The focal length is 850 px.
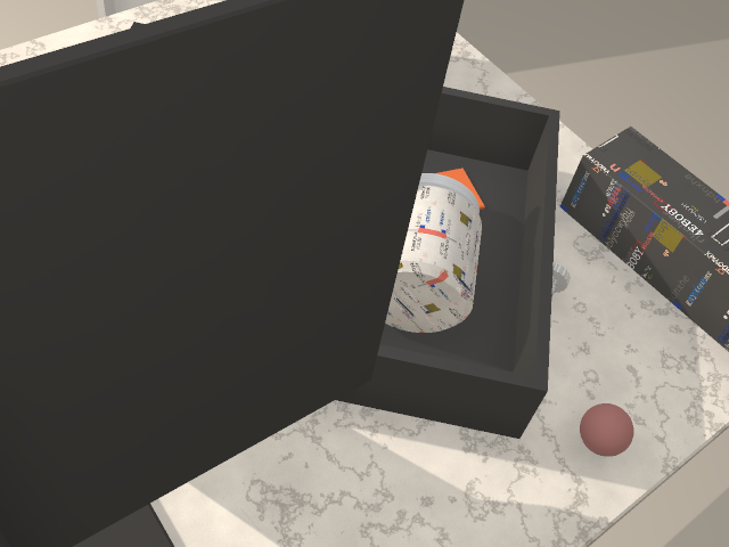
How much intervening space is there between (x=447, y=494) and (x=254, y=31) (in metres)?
0.427

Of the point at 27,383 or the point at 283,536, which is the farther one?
the point at 283,536

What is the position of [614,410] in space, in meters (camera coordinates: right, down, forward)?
(0.187, 0.103, 0.631)

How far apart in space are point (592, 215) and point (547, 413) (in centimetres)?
20.6

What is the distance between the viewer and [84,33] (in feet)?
2.872

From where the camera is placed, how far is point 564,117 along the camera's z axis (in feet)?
6.990

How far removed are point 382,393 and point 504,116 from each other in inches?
11.80

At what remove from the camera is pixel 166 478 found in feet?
1.595

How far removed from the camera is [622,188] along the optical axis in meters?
0.732

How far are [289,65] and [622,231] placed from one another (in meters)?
0.526

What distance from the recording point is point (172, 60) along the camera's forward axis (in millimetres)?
266

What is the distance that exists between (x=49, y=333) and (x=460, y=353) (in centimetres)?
41.5

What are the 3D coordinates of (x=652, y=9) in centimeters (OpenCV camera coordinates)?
(84.1, -77.1, 246.8)

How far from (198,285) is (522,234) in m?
0.466

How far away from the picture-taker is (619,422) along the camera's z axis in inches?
24.60

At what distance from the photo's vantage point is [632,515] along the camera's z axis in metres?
1.502

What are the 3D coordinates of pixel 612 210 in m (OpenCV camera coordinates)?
(0.221, -0.056, 0.753)

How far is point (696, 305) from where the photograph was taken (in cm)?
72.8

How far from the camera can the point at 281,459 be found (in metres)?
0.618
